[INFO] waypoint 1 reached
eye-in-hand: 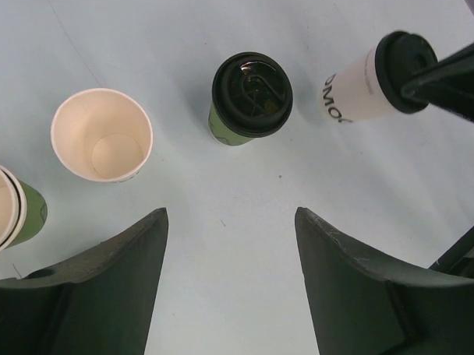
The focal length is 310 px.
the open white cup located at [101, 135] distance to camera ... 364 mm
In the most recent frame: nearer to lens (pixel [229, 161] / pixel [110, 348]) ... Pixel [110, 348]
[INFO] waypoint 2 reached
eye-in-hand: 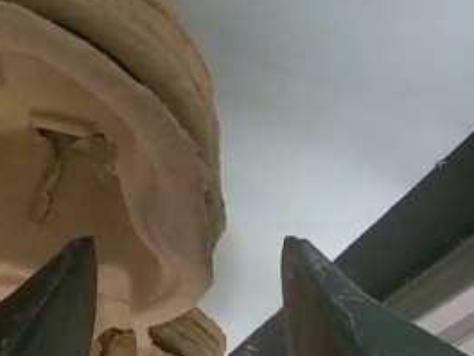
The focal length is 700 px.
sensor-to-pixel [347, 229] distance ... 235 mm
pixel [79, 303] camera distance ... 130 mm
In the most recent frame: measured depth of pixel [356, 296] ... 102 mm
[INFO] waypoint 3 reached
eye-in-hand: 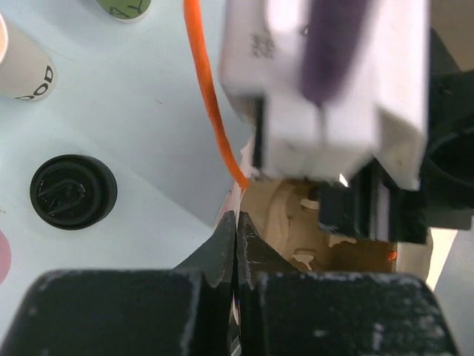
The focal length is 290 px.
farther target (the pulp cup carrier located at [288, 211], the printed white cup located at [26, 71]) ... The printed white cup
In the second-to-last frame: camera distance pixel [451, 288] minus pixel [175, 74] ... 117 mm
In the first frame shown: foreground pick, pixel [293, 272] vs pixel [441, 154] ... Pixel [293, 272]
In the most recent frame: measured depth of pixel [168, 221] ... 373 mm
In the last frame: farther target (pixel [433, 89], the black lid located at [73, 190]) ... The black lid located at [73, 190]
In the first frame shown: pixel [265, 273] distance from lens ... 410 mm
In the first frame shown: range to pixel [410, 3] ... 550 mm
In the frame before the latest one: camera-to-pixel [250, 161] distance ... 219 mm
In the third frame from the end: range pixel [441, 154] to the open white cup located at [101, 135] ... 538 mm
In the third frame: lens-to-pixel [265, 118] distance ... 58 mm
